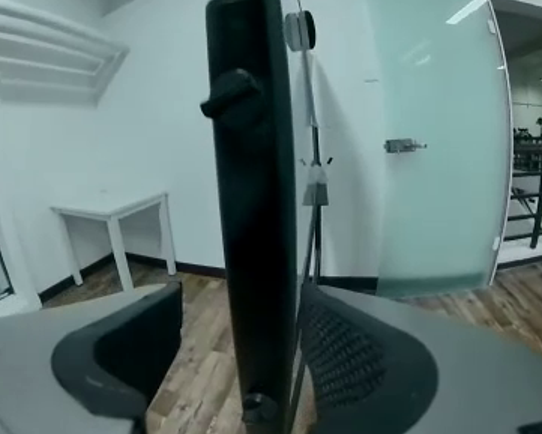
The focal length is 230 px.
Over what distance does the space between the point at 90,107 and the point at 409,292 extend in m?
3.07

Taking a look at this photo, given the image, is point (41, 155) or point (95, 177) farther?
point (95, 177)

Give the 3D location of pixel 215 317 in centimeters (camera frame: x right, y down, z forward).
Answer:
(-34.3, 66.7, 142.9)

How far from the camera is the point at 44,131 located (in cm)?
114.7

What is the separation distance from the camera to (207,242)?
1776 mm

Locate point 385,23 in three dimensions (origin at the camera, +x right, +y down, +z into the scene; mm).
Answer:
(752, -1117, 1020)

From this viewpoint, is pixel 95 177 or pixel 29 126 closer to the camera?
pixel 29 126

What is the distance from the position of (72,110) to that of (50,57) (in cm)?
50.2

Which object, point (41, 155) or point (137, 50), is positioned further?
point (137, 50)

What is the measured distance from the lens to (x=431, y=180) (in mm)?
1288

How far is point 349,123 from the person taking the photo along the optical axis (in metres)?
1.28

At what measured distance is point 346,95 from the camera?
4.033 ft

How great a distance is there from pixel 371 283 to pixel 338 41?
1.63 meters

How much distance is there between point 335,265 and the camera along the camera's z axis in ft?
5.33

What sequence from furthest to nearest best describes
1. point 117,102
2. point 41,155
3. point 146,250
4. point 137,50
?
point 146,250 → point 117,102 → point 137,50 → point 41,155

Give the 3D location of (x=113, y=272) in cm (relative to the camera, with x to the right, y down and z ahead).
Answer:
(-146.2, 58.9, 185.0)

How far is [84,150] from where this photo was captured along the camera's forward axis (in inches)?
61.42

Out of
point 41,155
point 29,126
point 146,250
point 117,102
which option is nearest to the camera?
point 29,126

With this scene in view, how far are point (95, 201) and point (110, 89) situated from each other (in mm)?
1068

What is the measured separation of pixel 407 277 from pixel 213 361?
4.413 ft

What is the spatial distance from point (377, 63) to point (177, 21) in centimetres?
147.1

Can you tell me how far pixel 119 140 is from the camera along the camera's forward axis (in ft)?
5.39

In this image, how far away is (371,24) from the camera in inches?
41.04
